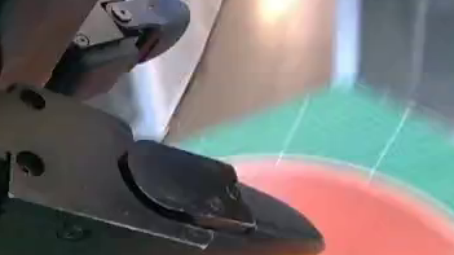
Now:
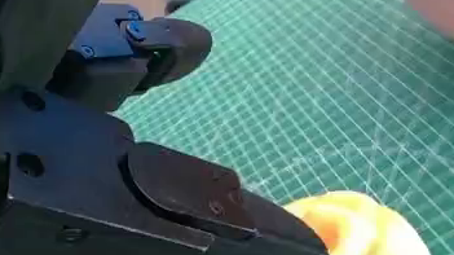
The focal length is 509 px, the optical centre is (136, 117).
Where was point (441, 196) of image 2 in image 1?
out of view
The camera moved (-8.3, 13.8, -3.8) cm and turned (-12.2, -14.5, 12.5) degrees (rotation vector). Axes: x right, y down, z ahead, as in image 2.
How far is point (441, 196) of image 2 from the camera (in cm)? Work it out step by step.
Match in image 1: out of view, so can't triangulate
Depth ≈ 25.2 cm
